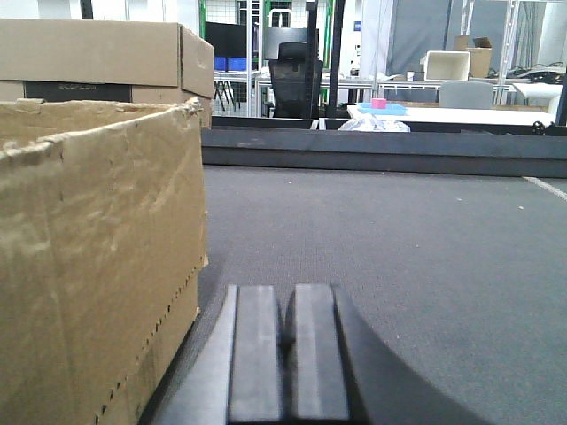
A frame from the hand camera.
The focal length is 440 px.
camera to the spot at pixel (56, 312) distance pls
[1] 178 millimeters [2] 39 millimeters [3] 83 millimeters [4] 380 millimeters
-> [1]
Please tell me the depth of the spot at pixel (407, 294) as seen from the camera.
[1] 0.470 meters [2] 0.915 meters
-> [1]
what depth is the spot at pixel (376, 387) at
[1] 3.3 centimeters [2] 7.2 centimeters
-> [2]
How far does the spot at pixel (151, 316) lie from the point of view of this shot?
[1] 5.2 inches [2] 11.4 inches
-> [2]
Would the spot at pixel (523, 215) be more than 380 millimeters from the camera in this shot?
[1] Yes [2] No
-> [1]
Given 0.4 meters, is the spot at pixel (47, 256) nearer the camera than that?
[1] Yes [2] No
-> [1]
